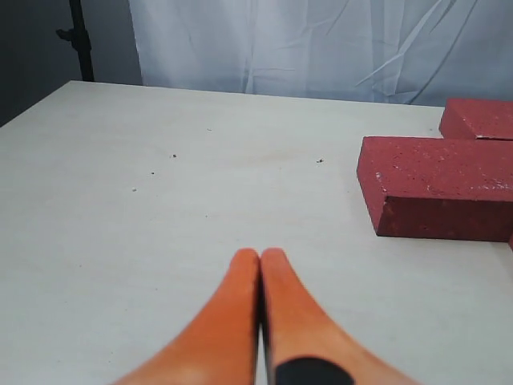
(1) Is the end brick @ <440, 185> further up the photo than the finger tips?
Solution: yes
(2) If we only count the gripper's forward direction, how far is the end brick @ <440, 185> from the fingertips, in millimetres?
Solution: roughly 249 millimetres
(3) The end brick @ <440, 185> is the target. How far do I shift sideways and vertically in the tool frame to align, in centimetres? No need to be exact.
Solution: right 17 centimetres and down 7 centimetres
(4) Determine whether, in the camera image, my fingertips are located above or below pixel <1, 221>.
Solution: below
